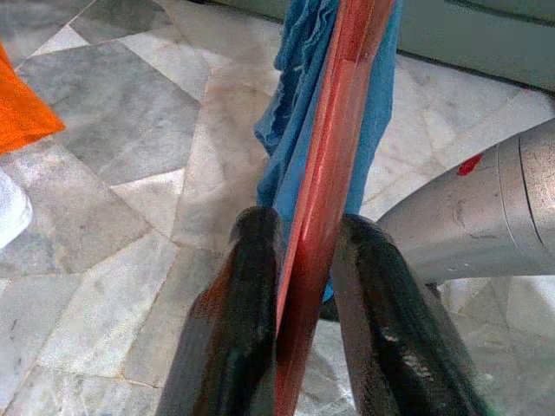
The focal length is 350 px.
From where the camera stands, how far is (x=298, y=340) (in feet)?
0.284

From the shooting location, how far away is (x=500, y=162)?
8.83 inches

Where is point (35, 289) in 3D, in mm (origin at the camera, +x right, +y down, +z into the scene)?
(-488, 159, 689)

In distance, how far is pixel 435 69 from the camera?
1.023m

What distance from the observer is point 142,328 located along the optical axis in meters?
0.671

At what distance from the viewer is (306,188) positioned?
0.090m

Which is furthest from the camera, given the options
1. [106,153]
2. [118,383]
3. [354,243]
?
[106,153]

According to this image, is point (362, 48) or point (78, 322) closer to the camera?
point (362, 48)

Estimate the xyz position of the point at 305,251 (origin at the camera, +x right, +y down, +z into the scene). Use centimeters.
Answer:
(0.6, 1.1, 8.7)

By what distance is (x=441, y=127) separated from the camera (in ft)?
3.092

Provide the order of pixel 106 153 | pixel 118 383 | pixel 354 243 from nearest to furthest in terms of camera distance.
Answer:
pixel 354 243
pixel 118 383
pixel 106 153

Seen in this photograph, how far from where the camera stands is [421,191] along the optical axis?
28.6 centimetres

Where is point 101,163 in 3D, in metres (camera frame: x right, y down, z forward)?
(-0.417, -0.106, 0.812)

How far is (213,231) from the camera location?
764mm

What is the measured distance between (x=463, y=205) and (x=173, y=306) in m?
0.597

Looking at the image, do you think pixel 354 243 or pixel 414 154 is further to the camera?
pixel 414 154

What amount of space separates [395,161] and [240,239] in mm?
869

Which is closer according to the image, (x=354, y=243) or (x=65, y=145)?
(x=354, y=243)

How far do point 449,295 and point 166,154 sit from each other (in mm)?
721

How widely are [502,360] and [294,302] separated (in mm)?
832

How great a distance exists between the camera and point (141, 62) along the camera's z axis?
939mm

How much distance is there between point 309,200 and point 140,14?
1159 millimetres

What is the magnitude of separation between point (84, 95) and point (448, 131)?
96.0 centimetres
